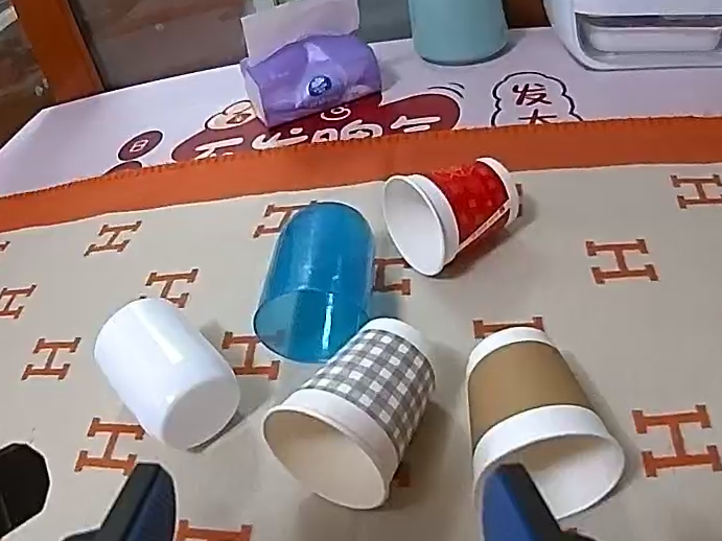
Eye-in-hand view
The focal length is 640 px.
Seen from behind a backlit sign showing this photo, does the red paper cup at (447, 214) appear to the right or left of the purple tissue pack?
Left
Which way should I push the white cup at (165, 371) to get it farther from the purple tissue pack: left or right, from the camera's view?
Left
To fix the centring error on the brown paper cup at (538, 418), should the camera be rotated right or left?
Right
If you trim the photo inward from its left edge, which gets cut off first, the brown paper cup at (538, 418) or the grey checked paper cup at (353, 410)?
The grey checked paper cup
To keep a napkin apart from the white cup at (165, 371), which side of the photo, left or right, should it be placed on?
Right
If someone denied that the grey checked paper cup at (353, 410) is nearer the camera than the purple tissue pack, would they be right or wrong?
Wrong
